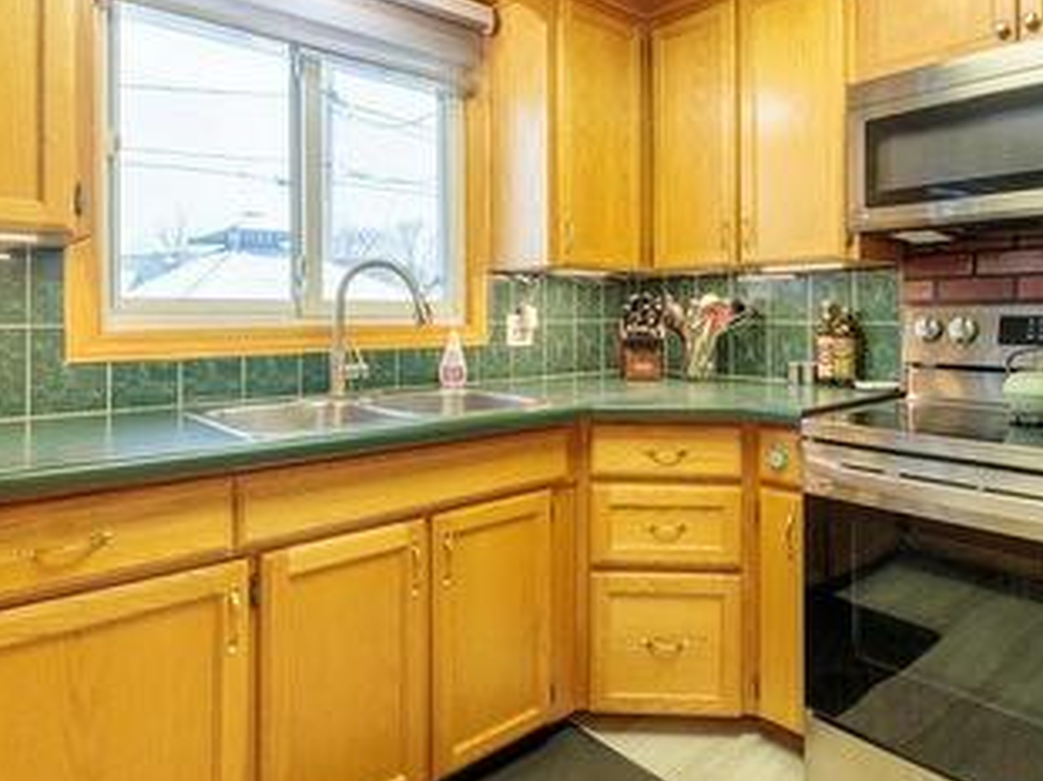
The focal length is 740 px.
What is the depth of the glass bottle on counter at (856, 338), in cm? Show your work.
Opposite edges: (845, 312), (865, 376)
True size ≈ 20.0 cm
Apparent size = √((865 - 845)² + (376 - 312)²) = 67 px
Depth = focal length × true size / apparent size = 740 × 20.0 / 67 = 220.9 cm
